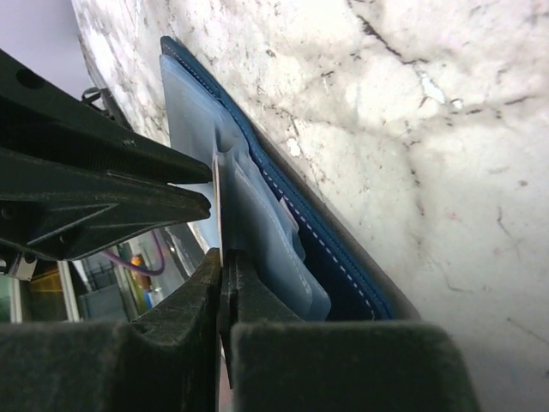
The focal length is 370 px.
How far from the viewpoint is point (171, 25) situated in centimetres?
17.1

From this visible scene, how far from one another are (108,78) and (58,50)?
0.269m

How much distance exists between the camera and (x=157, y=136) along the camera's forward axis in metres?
0.291

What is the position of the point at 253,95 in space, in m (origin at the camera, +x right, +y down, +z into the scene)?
(-0.007, -0.036, 0.122)

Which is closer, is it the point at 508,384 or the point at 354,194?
the point at 508,384

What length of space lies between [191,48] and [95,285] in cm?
248.2

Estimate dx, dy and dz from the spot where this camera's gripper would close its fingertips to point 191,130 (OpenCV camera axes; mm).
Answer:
(-21, -56, 29)

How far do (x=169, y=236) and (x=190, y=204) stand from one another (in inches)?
9.90

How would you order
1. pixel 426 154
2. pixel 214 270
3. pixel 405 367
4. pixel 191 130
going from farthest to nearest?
pixel 191 130 > pixel 214 270 > pixel 426 154 > pixel 405 367

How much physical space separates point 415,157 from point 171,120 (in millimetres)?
158

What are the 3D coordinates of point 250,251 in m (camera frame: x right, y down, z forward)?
(-0.009, 0.017, 0.138)

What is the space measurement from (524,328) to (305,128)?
65 millimetres

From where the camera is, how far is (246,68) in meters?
0.120

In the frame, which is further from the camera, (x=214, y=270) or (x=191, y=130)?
(x=191, y=130)

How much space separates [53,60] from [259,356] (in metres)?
0.758

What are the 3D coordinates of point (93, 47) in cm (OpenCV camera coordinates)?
(-24.7, -21.6, 48.6)

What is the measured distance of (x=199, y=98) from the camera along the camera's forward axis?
0.510 ft

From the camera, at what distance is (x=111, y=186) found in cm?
13.5

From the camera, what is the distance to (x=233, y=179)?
137mm

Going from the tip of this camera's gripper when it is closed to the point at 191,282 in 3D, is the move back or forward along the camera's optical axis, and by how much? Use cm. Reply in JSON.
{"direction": "back", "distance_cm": 4.7}

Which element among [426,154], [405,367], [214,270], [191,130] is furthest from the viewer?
[191,130]

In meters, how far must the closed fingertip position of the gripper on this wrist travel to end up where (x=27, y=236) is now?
0.086

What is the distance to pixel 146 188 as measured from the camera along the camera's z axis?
0.463 ft

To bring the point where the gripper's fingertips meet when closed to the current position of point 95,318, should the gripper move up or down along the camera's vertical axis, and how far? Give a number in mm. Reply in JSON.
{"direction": "down", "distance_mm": 620}

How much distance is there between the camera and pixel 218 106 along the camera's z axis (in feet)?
0.468

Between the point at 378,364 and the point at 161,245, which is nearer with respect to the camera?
the point at 378,364

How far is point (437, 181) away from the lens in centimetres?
7.0
